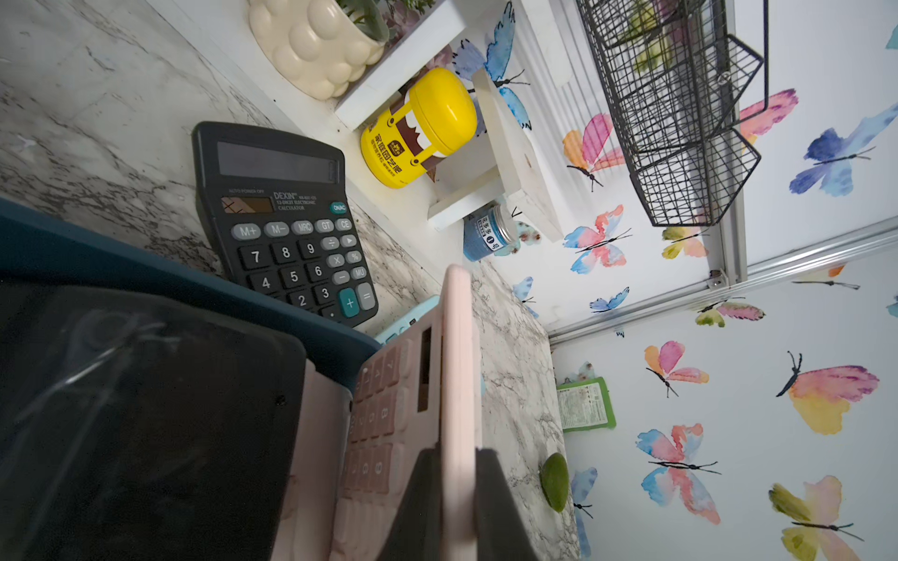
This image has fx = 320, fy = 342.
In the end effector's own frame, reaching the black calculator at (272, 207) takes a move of 12.8 cm to the left, 3.4 cm up and 16.1 cm forward.
